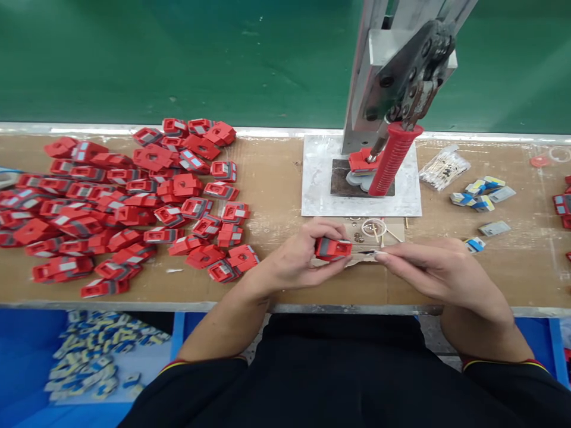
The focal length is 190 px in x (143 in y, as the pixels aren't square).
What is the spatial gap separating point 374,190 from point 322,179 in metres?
0.148

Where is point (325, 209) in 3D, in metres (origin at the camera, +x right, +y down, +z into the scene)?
(0.066, -0.009, 0.299)

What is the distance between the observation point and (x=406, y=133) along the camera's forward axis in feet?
0.378

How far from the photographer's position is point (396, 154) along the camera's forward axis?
0.130 m

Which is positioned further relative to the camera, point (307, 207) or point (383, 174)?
point (307, 207)

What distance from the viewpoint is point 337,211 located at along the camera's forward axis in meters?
0.294

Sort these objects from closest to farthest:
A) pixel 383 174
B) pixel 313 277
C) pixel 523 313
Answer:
pixel 383 174, pixel 313 277, pixel 523 313

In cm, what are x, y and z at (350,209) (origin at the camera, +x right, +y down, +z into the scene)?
(10.7, -1.1, 29.1)

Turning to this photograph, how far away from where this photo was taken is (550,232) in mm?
229

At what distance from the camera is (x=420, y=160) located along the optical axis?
11.58 inches

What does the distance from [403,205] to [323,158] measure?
0.173m

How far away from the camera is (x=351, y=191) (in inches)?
10.73

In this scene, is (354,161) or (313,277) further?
(354,161)

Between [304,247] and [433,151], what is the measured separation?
13.33 inches

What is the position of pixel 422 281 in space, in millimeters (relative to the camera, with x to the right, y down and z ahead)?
(121, 80, 142)

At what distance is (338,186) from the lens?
0.277 m

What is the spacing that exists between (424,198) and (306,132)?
27.3cm

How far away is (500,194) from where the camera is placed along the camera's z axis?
0.237 m

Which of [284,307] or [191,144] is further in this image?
[191,144]

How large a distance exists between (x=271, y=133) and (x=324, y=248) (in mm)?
317

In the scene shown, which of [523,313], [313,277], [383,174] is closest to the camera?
[383,174]

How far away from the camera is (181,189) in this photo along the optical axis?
0.349m

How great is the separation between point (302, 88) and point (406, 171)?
0.308 m
